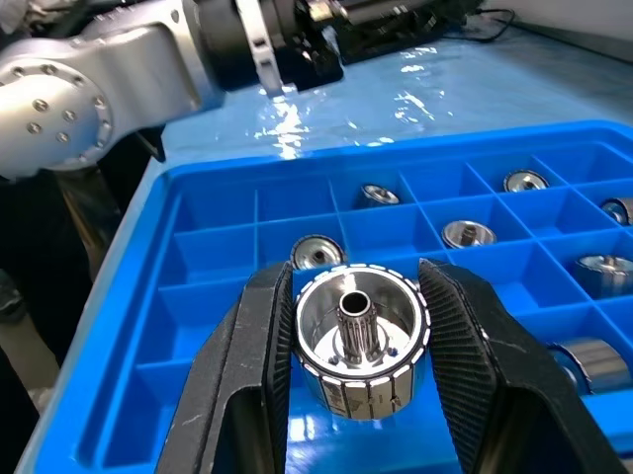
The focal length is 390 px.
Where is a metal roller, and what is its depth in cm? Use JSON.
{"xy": [363, 320], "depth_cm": 8.7}
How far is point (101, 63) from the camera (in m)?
0.175
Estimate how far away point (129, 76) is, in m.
0.180
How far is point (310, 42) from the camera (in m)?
0.182
